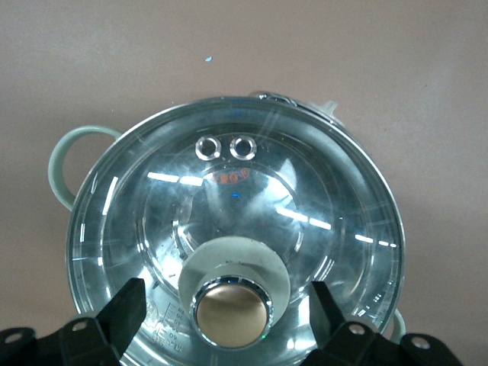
gripper aperture needed for the lid knob at 232,308? 0.036 m
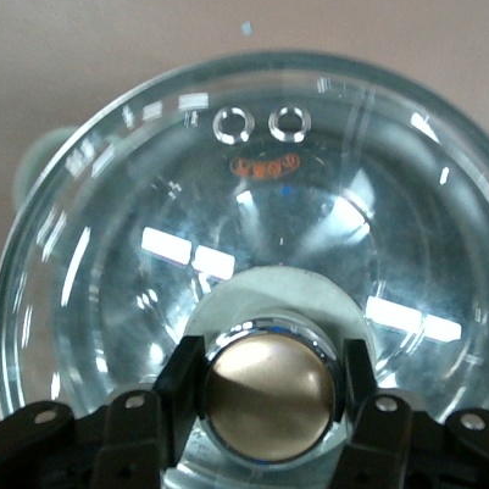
gripper aperture needed for the copper-coloured knob at 271,394? 0.036 m
